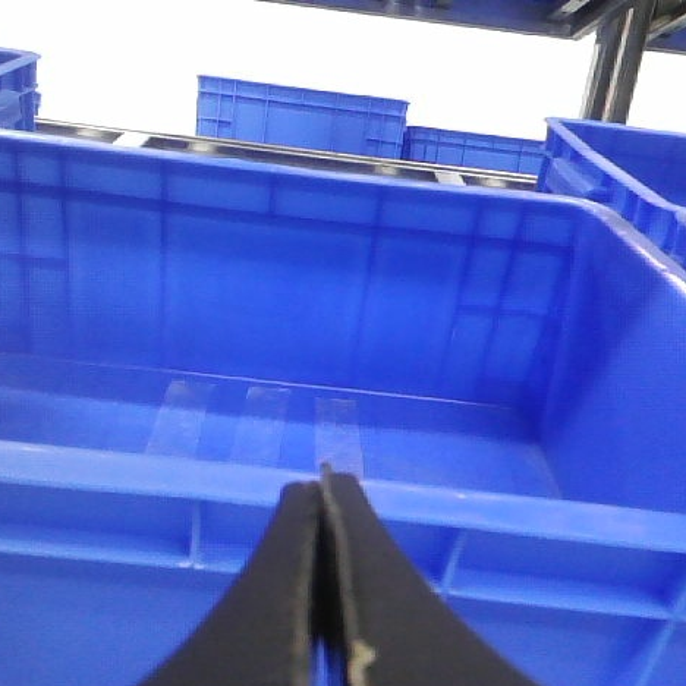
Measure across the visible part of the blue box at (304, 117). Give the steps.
True size ≈ 41.9 cm
Edges: (198, 105), (403, 129)
Size in pixels = √((403 - 198)² + (129 - 105)²) = 206 px
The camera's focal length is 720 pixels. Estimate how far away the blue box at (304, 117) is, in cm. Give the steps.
Depth = focal length × true size / size in pixels = 720 × 41.9 / 206 = 146.4 cm
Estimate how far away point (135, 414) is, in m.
0.478
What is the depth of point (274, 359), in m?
0.518
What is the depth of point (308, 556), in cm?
8.8
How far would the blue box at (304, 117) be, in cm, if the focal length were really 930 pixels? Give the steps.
Depth = focal length × true size / size in pixels = 930 × 41.9 / 206 = 189.2 cm
